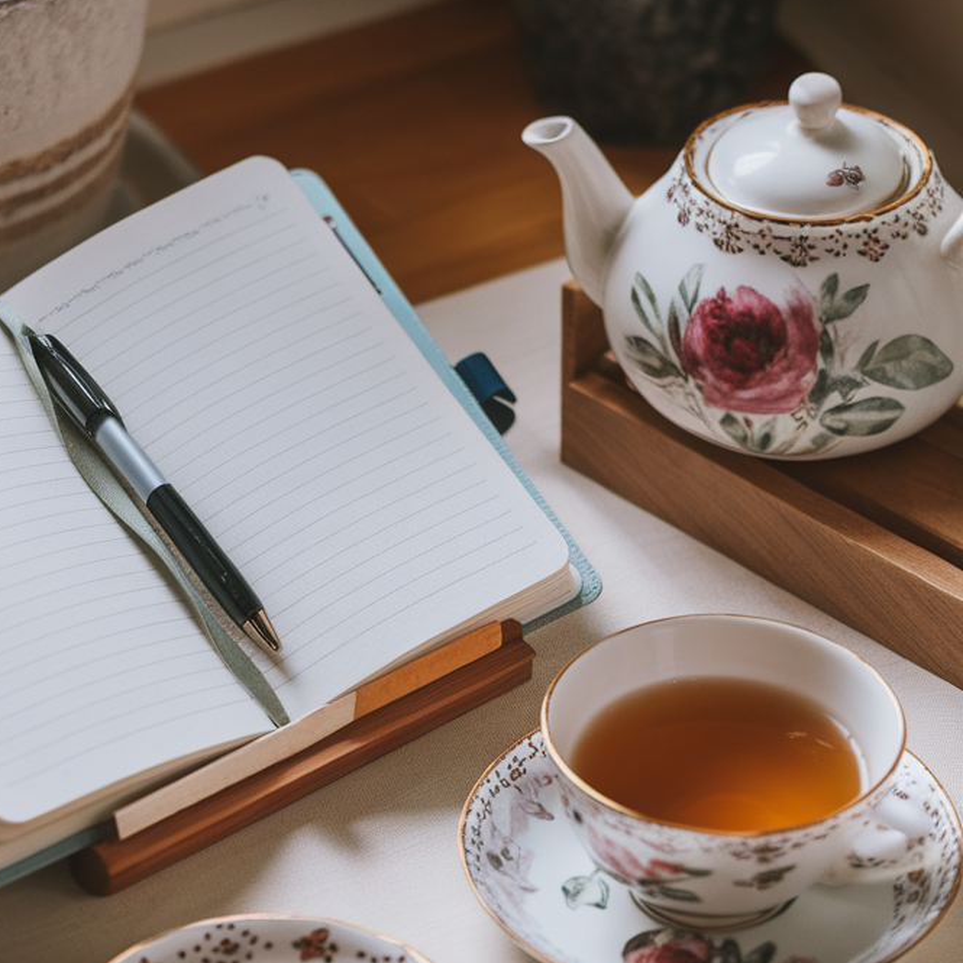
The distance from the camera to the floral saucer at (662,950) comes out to 73 cm.
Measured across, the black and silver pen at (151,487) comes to 1 cm.
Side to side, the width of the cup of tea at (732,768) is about 11 cm.
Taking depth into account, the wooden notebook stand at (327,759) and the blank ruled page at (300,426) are 12 cm apart.
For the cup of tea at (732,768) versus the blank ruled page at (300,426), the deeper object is the blank ruled page.
